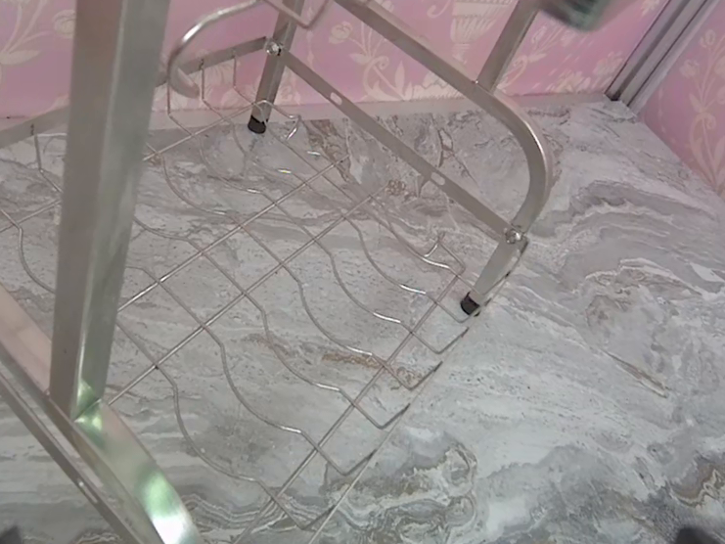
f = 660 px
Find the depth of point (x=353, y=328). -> about 0.464 metres
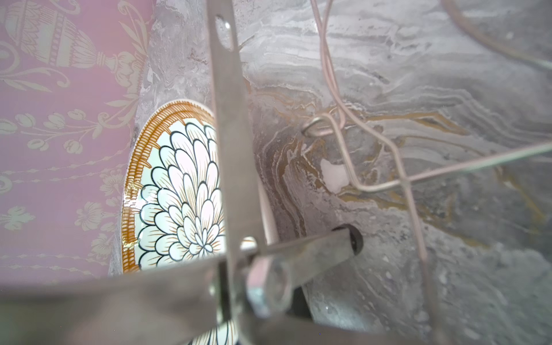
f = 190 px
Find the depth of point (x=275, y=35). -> about 0.160 metres
